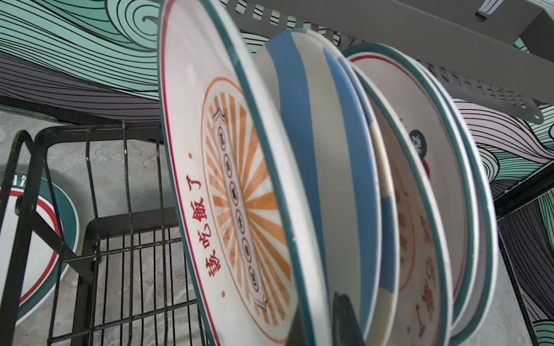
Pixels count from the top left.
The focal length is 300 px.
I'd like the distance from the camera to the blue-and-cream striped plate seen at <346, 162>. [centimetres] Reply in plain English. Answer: From the lens, the blue-and-cream striped plate seen at <346, 162> is about 11.5 centimetres away.
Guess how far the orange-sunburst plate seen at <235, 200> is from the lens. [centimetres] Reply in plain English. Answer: The orange-sunburst plate seen at <235, 200> lies at roughly 16.3 centimetres from the camera.
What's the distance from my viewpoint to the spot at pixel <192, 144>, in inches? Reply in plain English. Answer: In camera coordinates, the spot at pixel <192, 144> has a depth of 7.8 inches.
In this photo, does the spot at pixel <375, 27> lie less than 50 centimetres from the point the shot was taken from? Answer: Yes.
